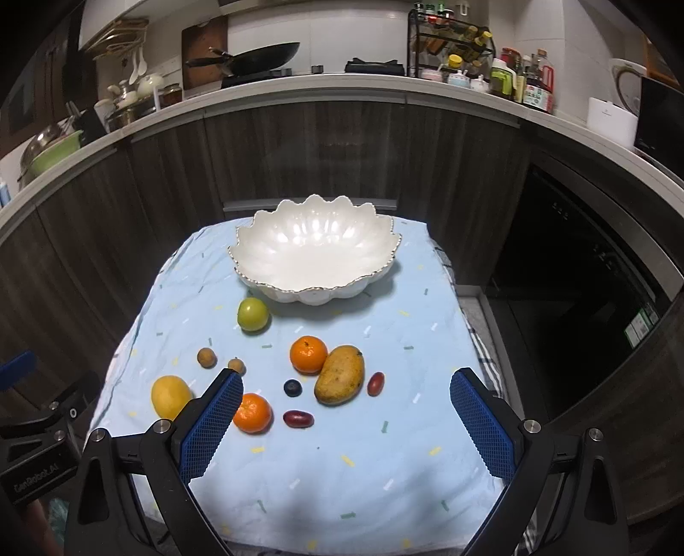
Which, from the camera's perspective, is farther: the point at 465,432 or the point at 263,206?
the point at 263,206

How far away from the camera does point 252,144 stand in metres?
0.65

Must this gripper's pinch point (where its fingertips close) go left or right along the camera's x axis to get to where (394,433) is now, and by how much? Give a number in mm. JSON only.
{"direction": "right", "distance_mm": 52}

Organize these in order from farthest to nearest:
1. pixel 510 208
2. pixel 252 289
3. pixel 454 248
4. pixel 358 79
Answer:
pixel 454 248 → pixel 510 208 → pixel 358 79 → pixel 252 289

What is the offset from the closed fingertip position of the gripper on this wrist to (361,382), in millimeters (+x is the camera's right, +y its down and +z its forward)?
(16, 63, 160)

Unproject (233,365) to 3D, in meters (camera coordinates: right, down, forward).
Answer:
(-0.141, 0.088, 0.302)

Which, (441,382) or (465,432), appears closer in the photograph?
(465,432)

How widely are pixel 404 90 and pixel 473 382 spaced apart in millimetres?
720

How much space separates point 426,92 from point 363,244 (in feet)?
1.51

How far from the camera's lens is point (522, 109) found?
1.573ft

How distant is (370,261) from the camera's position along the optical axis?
458 mm

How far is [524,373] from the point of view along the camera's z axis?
653 mm

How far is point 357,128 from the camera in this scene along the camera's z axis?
0.62 metres

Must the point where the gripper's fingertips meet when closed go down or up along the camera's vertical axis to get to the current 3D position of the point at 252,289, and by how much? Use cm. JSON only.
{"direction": "up", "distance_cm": 4.6}

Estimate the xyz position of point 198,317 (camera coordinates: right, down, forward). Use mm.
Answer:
(-237, 37, 376)

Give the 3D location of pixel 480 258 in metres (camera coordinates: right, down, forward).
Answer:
(0.504, -0.137, 0.895)

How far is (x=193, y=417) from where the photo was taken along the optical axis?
0.232ft

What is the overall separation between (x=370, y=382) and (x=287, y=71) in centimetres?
85.0

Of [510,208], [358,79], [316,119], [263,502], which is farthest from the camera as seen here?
[510,208]

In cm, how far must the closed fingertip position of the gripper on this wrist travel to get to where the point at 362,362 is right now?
17.9

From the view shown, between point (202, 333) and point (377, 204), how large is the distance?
0.63 meters

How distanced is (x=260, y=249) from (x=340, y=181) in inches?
15.68

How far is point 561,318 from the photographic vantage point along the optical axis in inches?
19.89

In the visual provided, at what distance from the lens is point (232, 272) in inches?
17.89

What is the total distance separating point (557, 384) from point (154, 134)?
141.4cm

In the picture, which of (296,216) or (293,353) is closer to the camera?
(293,353)

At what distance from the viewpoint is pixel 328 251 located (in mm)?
489
